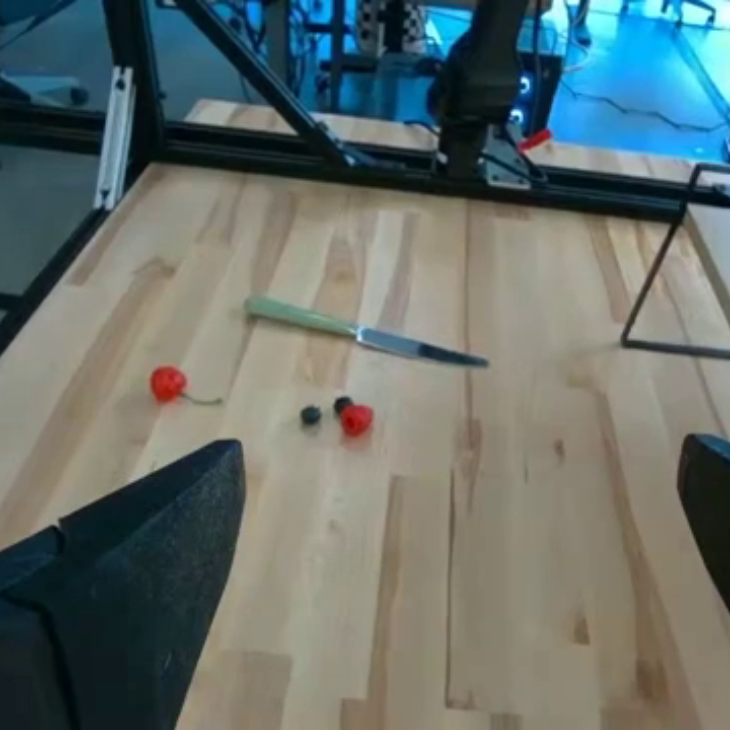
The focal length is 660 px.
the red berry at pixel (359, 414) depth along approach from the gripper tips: 35.2 cm
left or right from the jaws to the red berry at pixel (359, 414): Left
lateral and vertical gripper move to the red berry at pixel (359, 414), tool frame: Left: 5.3 cm; down: 15.2 cm
